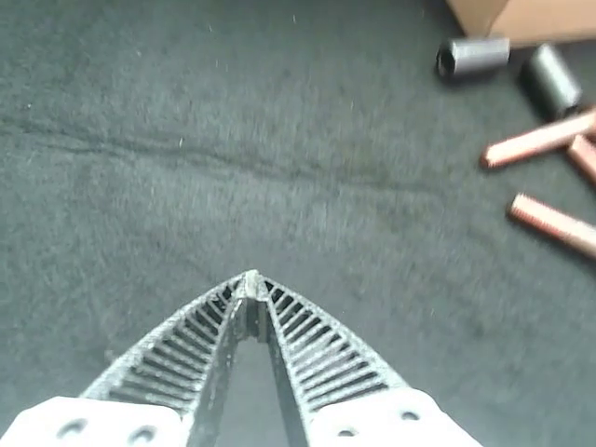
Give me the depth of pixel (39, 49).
The camera sees pixel (39, 49) at a depth of 19.5 centimeters.
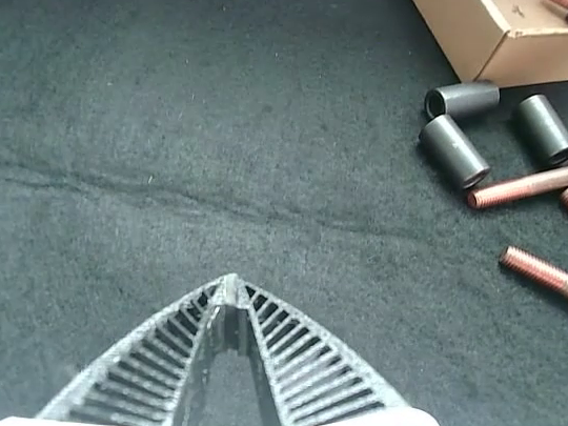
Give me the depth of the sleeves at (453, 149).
The camera sees the sleeves at (453, 149) at a depth of 21.6 centimeters.
